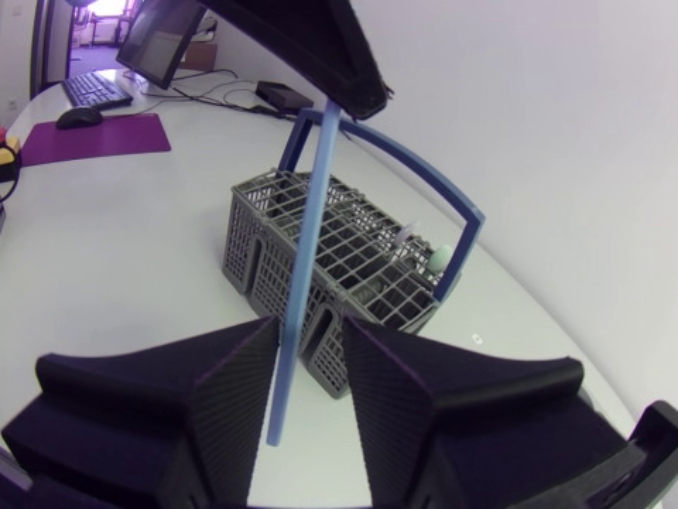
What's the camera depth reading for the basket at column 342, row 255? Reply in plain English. Roughly 29.1 cm.
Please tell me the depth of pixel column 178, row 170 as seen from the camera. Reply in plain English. Close to 51.9 cm.
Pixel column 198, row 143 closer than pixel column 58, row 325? Nope
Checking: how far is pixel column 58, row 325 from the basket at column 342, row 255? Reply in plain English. About 30.4 cm.
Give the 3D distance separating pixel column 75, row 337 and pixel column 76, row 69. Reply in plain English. Around 436.9 cm.
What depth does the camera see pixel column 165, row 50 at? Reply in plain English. It's 67.9 cm away.
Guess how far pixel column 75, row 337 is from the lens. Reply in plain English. About 23.3 cm from the camera.
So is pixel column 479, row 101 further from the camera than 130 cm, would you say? Nope
